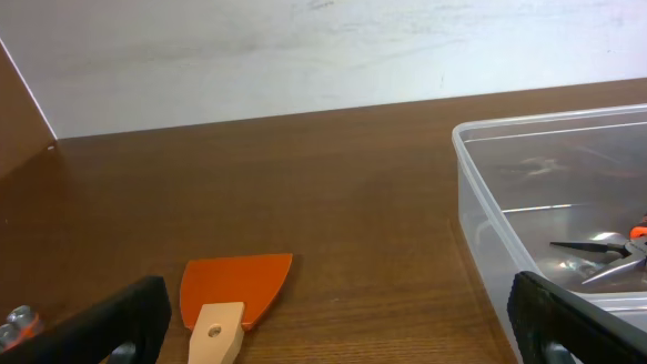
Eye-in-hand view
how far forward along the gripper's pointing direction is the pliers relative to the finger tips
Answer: 150 mm
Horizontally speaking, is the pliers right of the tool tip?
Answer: yes
